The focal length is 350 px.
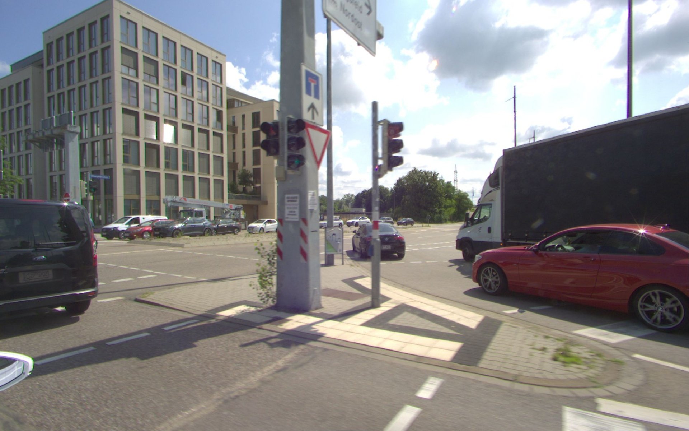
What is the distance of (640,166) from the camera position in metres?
7.80

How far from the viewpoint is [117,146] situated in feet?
138

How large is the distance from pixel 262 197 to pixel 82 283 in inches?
2557

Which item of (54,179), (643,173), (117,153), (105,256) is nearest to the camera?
(105,256)

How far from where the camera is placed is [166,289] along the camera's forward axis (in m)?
7.67

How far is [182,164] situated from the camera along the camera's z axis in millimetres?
49512

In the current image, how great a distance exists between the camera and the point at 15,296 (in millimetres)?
4605

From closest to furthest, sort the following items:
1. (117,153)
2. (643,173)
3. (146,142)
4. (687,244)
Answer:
(687,244)
(643,173)
(117,153)
(146,142)

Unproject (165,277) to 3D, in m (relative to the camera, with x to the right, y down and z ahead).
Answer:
(-4.83, 1.44, 9.49)

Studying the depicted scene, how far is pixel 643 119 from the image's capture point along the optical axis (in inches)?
305

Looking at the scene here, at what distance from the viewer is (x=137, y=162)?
4454 centimetres

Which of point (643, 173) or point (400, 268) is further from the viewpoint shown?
point (400, 268)

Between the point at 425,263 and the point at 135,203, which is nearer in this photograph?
the point at 425,263

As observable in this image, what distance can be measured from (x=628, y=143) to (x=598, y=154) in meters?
0.66

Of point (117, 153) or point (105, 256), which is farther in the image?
point (117, 153)

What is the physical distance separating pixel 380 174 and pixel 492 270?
10.1 ft

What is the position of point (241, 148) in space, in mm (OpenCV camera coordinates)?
(-20873, -14379, 71318)

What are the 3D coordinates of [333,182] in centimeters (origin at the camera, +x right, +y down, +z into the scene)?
(-40, -130, 1223)

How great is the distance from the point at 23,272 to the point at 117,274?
5.56 metres

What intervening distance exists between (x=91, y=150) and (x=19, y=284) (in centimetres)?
4969

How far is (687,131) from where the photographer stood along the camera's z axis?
710 cm

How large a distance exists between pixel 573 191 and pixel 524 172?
5.54 ft

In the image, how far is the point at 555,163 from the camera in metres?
9.67
